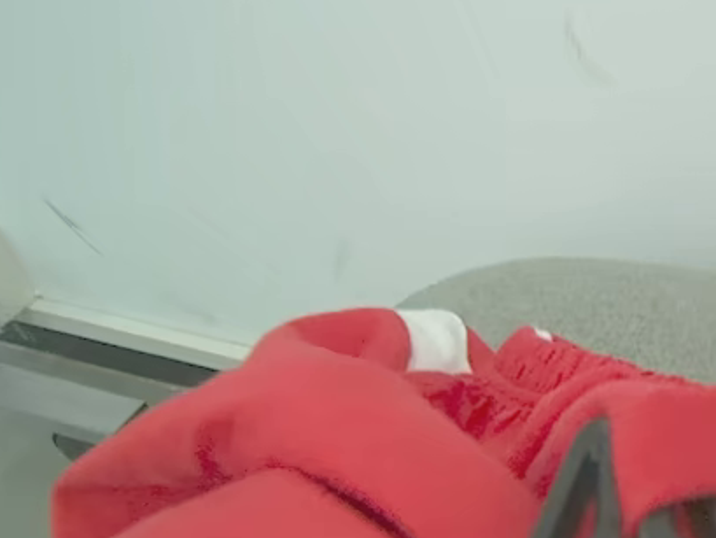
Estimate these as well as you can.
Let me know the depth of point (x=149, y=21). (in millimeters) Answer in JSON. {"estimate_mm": 605}
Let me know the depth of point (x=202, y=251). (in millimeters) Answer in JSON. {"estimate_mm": 697}
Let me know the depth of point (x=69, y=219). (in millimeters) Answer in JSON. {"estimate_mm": 765}
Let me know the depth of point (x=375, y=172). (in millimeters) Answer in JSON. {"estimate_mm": 565}
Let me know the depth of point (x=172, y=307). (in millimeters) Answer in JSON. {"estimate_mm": 759}
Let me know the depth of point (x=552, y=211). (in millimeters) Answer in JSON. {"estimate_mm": 503}
